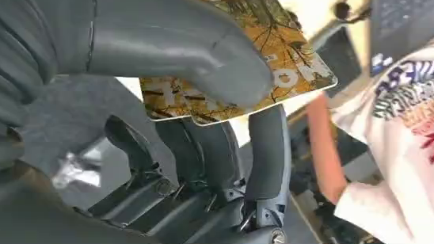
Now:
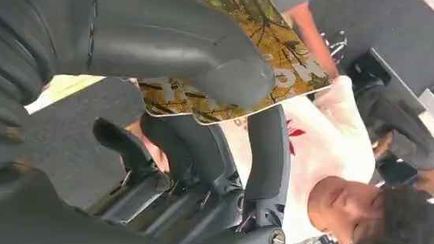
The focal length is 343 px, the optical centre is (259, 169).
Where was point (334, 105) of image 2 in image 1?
out of view
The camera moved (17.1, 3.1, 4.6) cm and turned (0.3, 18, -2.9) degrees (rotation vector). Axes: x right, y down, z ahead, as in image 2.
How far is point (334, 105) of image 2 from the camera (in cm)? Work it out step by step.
In image 1: out of view, so can't triangulate
Depth: about 99.4 cm
